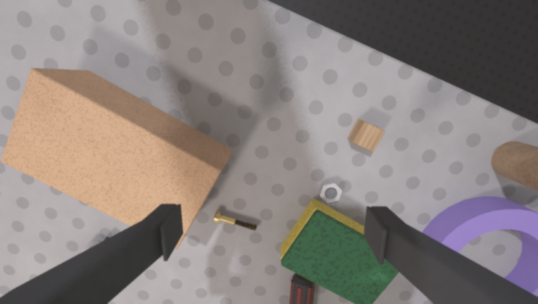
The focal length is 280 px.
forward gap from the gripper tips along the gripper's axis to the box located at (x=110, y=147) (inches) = 1.7
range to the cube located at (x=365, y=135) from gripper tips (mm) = 107
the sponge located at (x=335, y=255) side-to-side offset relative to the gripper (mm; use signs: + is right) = 49
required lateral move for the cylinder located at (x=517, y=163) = right
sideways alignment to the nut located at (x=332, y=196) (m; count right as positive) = 0.049
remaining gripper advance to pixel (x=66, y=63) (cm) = 9.7
